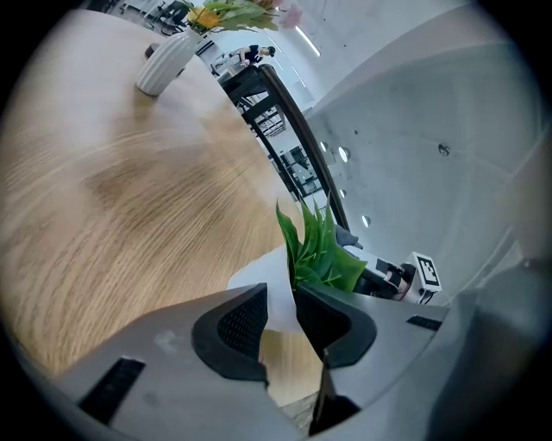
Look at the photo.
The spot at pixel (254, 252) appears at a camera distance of 9.3 in.
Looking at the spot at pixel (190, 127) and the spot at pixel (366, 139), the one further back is the spot at pixel (366, 139).
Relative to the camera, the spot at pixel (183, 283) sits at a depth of 4.2 in.
